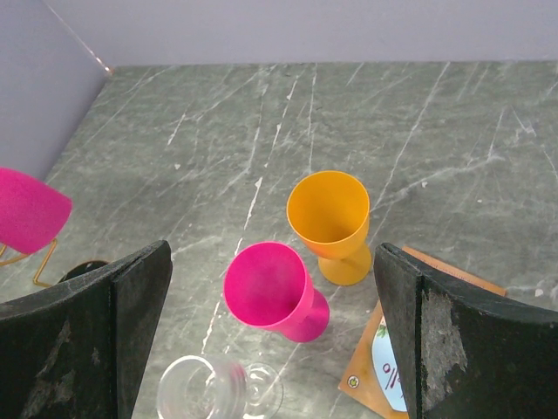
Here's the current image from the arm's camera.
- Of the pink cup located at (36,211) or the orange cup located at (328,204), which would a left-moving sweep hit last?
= the pink cup
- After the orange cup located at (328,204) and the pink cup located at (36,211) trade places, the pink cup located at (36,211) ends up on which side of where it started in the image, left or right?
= right
